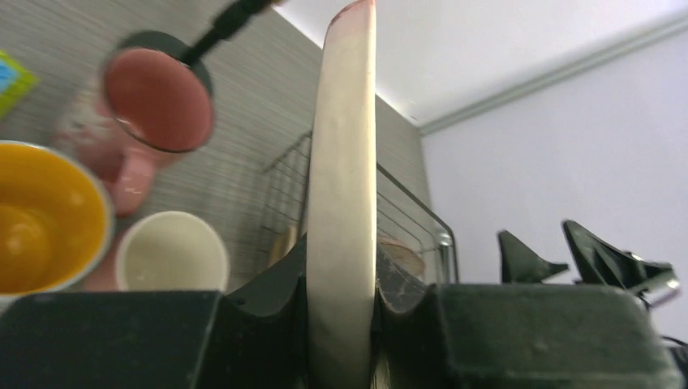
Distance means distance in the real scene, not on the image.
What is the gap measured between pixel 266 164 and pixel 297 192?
2.55 inches

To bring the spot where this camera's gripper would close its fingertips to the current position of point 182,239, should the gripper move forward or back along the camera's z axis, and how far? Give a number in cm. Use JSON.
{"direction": "forward", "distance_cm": 12.2}

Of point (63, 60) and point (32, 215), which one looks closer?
point (32, 215)

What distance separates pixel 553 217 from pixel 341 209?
85.6 cm

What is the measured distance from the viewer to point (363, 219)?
0.256ft

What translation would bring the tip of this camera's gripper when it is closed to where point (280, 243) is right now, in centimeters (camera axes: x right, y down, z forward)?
(-6.9, 3.6, 24.6)

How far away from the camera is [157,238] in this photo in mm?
255

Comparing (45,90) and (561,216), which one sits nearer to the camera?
(45,90)

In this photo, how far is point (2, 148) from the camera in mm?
184

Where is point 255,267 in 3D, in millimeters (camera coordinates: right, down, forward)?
(-109, 89, 431)

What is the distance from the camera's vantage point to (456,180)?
0.957m

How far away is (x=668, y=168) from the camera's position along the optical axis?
68.6 cm

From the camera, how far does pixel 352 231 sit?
0.077 meters

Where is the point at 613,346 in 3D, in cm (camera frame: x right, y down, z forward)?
(2.4, 1.4, 3.1)

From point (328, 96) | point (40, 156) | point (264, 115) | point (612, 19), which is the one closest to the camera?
point (328, 96)

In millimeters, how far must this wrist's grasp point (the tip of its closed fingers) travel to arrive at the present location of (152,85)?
227

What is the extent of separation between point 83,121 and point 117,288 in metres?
0.125

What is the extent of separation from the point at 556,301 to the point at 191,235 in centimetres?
28.1

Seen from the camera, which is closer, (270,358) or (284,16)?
(270,358)

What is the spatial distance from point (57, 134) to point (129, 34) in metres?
0.165

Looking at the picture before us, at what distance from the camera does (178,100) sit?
293mm

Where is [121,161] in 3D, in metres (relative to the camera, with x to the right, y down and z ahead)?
(-0.164, -0.025, 0.256)

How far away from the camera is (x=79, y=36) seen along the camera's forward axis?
0.342 m

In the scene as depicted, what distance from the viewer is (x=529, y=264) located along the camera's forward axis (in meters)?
0.439

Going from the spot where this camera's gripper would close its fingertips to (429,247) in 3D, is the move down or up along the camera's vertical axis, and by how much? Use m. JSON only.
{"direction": "down", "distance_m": 0.110}

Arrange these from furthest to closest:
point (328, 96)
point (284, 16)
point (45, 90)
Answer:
point (284, 16), point (45, 90), point (328, 96)

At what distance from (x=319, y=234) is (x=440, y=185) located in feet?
3.100
